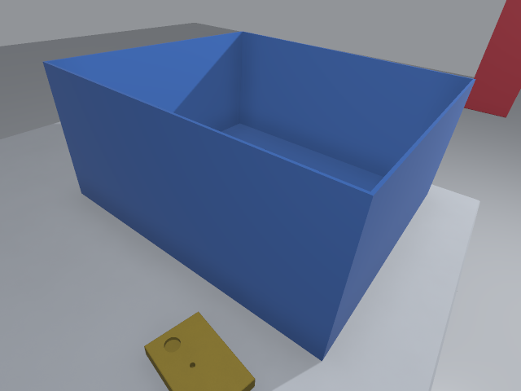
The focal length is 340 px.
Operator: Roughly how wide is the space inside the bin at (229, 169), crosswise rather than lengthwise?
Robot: about 313mm
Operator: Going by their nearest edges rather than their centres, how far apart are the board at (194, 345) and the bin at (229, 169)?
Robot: about 35mm
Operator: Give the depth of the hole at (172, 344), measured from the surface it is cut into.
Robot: about 4mm
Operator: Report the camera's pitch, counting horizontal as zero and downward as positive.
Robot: about 35 degrees
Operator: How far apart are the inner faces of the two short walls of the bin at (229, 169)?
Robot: about 348mm
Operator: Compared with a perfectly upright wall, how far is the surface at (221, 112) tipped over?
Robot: about 0 degrees
